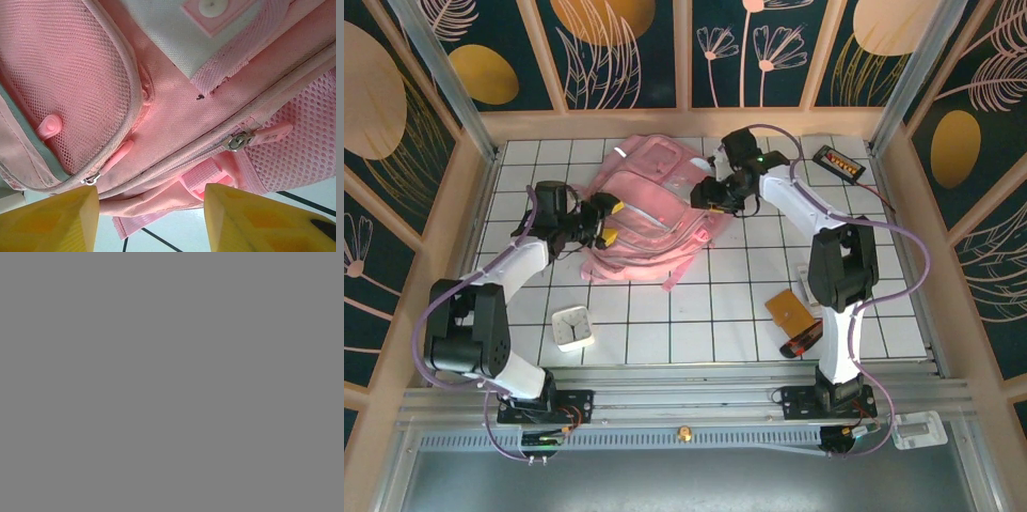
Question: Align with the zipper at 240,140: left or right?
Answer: Right

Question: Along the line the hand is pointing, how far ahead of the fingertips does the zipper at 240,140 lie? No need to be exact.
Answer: 4 cm

